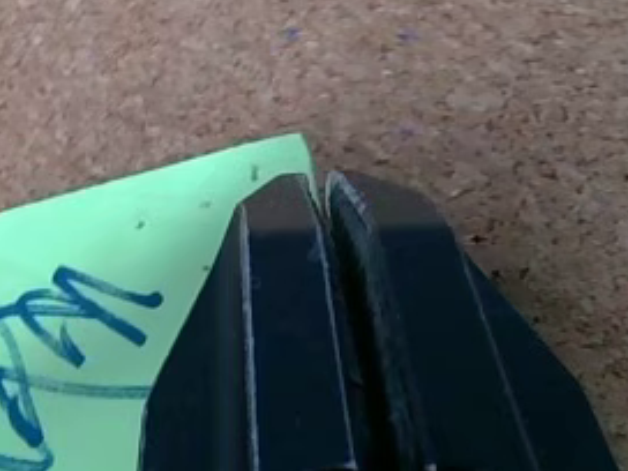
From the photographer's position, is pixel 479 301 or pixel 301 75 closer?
pixel 479 301

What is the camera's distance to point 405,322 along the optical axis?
70mm

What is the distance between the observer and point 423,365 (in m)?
0.07

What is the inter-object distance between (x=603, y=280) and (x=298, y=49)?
0.06 m

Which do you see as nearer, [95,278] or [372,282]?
[372,282]

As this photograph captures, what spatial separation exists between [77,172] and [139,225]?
0.02 metres

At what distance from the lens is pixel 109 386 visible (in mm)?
108

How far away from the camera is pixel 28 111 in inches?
5.31

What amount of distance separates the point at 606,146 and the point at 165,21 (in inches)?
2.72

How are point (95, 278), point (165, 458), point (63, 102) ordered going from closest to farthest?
point (165, 458), point (95, 278), point (63, 102)

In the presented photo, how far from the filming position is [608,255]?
118 mm

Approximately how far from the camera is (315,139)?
0.425 ft

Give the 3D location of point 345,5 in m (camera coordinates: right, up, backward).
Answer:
(0.005, 0.037, -0.144)

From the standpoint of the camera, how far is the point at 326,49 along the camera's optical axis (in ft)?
0.46

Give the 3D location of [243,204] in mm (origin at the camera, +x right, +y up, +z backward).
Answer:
(-7, 3, -90)

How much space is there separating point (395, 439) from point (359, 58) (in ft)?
0.27

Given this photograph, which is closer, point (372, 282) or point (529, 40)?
point (372, 282)

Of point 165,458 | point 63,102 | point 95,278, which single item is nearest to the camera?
point 165,458

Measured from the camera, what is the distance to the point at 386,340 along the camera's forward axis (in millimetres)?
70

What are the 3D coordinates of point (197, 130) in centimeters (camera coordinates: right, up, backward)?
(-1.7, 1.5, -13.1)

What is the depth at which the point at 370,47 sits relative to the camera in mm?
139

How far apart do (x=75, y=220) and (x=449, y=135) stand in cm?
5.3

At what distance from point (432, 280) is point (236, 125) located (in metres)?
0.06
